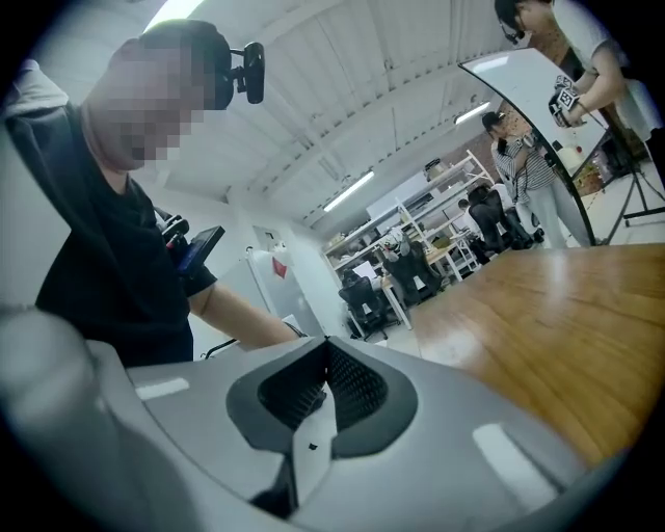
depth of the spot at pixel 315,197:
315.8 cm
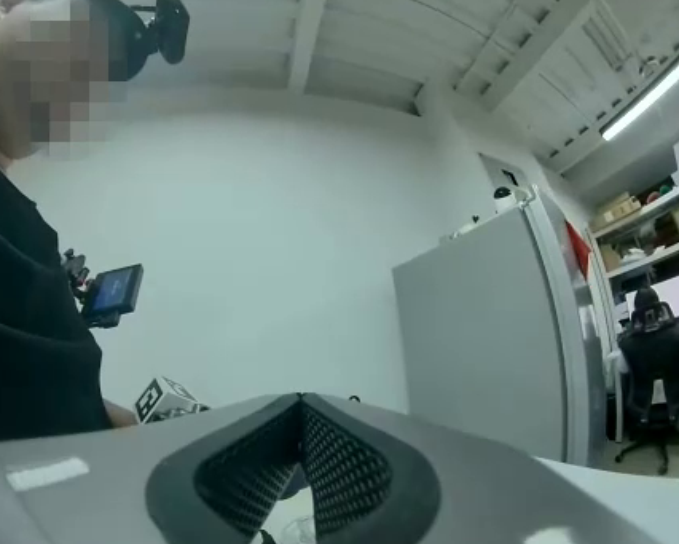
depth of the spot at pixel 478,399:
56.4 cm
